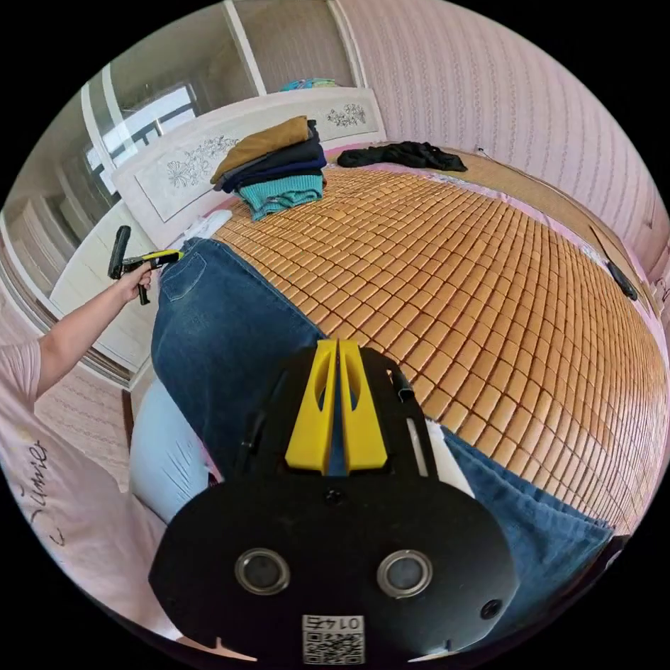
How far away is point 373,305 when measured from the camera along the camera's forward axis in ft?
0.938

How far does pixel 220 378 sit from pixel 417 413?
0.837 feet

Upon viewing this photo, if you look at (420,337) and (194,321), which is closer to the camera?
(420,337)

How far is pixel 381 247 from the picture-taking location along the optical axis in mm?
360

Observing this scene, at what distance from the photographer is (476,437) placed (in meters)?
0.163

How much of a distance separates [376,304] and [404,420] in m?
0.234

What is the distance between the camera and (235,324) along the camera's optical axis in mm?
284

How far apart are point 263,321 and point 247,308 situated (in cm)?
4.5

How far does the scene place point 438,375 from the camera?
8.35 inches

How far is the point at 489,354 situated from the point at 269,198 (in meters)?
0.673

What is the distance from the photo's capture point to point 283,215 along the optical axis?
542mm

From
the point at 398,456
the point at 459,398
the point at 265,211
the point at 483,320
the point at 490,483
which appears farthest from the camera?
the point at 265,211

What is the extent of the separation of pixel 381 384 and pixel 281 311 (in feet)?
0.742

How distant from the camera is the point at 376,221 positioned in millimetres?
418

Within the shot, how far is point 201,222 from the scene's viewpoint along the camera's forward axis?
654 mm

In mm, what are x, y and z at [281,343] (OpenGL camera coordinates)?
(-69, -11, -253)

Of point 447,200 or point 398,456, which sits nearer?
point 398,456

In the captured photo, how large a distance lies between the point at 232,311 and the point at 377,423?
304mm

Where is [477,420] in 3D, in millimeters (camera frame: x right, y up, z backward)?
(157, -92, -173)

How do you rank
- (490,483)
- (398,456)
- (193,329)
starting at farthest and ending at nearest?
(193,329), (490,483), (398,456)

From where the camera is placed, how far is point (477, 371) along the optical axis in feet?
0.663

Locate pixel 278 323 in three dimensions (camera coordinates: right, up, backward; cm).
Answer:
(-7.9, 1.6, -27.1)

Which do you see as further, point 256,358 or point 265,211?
point 265,211
